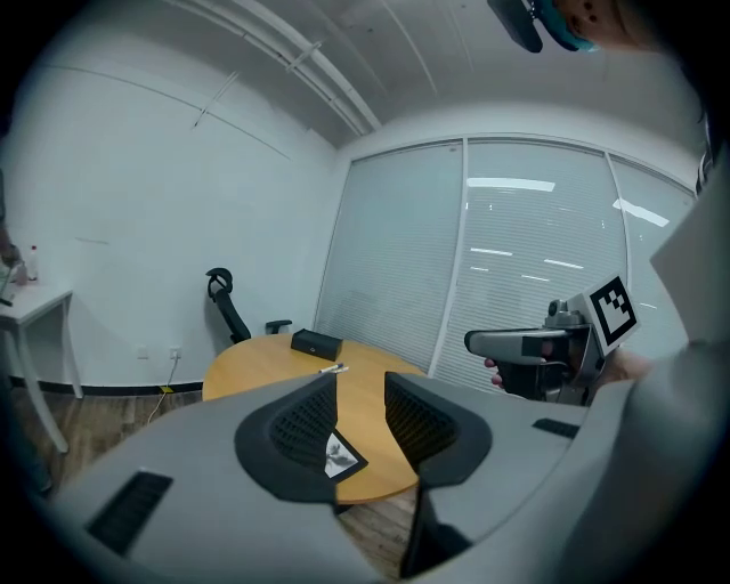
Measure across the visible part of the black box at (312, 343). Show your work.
Actual size ≈ 26.9 cm
Endpoints: (292, 338), (340, 351)
Size in pixels = √((340 − 292)² + (351 − 338)²) = 50 px
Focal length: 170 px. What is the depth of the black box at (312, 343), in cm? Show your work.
Distance from the camera = focal length × actual size / size in pixels = 170 × 26.9 / 50 = 91.5 cm
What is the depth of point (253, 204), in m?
1.231
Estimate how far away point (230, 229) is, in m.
1.133
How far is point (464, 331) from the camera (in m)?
0.983
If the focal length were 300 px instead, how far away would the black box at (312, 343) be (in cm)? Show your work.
Distance from the camera = focal length × actual size / size in pixels = 300 × 26.9 / 50 = 161.4 cm
